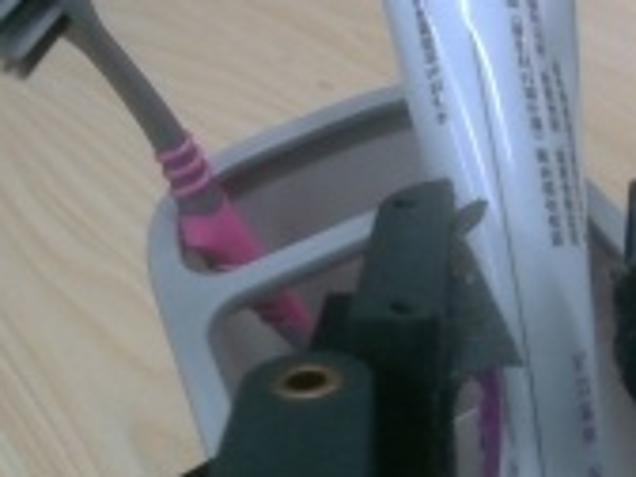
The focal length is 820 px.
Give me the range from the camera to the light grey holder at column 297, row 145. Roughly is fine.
16 centimeters.

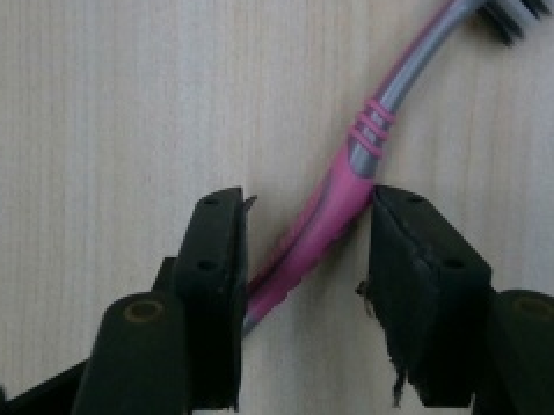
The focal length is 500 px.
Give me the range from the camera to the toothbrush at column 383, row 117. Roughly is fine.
11 centimeters.

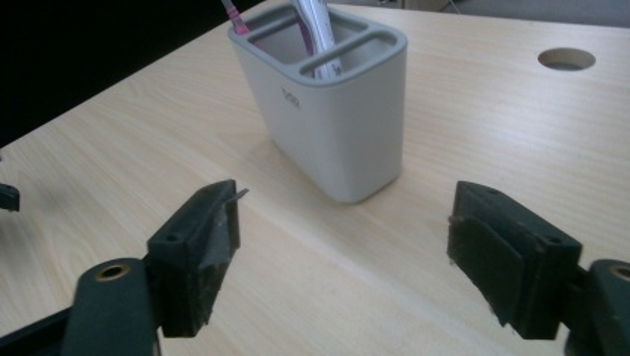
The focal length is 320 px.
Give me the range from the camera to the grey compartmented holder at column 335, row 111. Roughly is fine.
19 centimeters.

